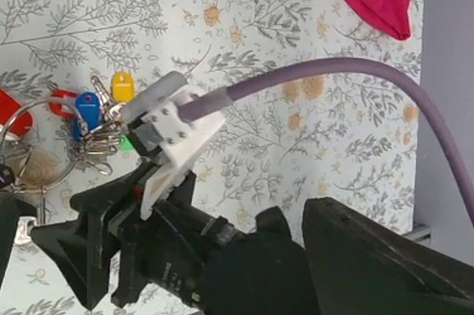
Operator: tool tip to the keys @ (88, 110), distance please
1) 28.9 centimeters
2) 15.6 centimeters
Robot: 1
